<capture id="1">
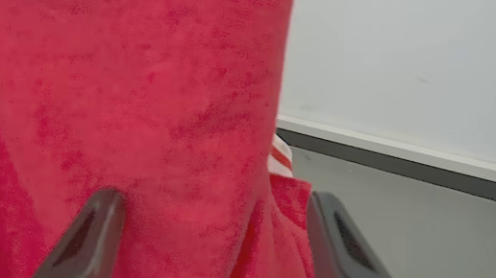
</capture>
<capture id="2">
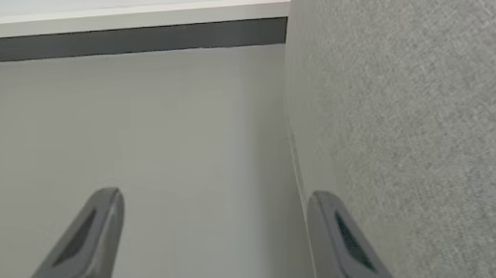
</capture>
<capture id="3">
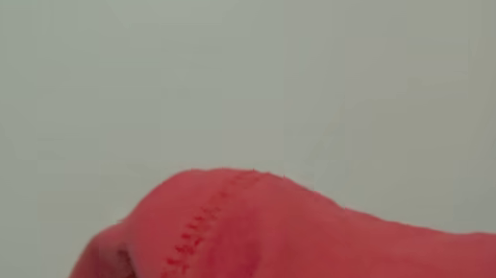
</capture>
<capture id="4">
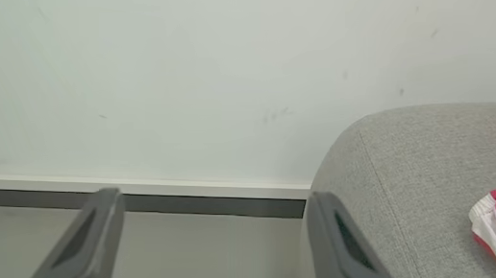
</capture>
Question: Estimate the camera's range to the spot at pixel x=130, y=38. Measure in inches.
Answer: 28.2

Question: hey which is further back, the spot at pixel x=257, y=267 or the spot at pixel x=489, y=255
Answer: spot at pixel x=257, y=267

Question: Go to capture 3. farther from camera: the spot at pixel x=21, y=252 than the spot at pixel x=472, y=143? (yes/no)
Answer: no

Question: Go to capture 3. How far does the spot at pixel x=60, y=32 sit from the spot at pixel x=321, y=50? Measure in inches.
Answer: 11.0

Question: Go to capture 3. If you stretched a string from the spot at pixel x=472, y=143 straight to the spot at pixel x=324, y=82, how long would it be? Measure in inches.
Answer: 10.0

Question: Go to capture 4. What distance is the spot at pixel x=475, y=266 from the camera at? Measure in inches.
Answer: 11.4

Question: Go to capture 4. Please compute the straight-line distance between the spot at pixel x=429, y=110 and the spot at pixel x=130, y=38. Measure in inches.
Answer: 17.6

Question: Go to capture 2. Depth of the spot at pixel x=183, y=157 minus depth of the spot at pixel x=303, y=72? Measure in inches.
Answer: 9.3

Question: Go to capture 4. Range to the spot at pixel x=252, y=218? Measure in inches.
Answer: 34.0

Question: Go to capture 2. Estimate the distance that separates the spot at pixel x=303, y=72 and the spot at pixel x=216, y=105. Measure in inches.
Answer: 12.1

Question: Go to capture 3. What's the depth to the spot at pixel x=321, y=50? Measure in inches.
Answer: 21.5

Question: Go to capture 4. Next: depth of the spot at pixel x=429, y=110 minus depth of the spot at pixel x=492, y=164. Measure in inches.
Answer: 4.2

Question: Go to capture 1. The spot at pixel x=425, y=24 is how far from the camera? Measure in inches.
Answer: 27.1

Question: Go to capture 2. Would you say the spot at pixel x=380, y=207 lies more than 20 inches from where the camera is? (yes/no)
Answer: no

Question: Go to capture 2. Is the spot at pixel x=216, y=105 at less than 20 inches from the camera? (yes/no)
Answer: no

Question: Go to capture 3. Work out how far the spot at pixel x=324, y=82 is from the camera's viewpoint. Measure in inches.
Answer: 21.7

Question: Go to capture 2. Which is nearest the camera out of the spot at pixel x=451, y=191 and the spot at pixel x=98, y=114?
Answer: spot at pixel x=451, y=191

